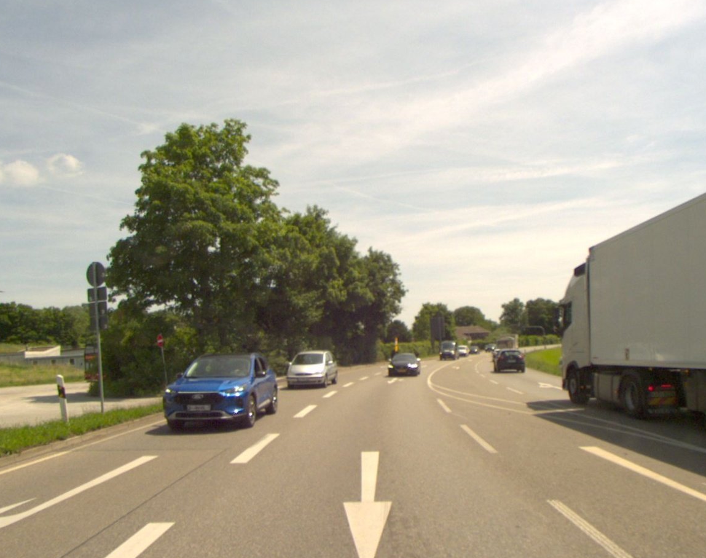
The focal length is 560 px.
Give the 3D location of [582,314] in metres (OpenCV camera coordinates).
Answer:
(5.99, 0.96, 14.64)

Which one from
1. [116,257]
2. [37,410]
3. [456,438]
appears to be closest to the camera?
[456,438]

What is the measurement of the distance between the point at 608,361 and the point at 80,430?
11538 mm

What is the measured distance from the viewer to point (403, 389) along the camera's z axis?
74.1ft

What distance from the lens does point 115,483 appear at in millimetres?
7371

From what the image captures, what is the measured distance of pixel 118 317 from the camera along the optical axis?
2821 cm

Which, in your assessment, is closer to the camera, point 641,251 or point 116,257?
point 641,251

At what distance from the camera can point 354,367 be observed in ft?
158

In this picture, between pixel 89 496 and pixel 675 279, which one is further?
pixel 675 279

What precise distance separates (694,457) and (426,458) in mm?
3810

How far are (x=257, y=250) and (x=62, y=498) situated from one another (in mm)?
26113

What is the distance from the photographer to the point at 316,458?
8718mm

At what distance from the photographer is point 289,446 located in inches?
390

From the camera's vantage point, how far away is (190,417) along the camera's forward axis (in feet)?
36.5

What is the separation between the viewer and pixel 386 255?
6367 cm

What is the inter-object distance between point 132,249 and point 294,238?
9163 millimetres

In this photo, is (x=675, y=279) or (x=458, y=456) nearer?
(x=458, y=456)

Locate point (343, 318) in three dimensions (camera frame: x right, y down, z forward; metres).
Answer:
(-0.86, 3.76, 51.58)

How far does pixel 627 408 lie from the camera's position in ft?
39.2

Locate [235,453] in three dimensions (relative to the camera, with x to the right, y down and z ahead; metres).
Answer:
(-2.04, 3.01, 9.35)

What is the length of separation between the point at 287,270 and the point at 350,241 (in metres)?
11.3

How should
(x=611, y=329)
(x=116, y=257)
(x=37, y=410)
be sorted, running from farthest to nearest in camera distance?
(x=116, y=257) → (x=37, y=410) → (x=611, y=329)

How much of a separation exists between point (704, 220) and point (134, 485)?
9602mm
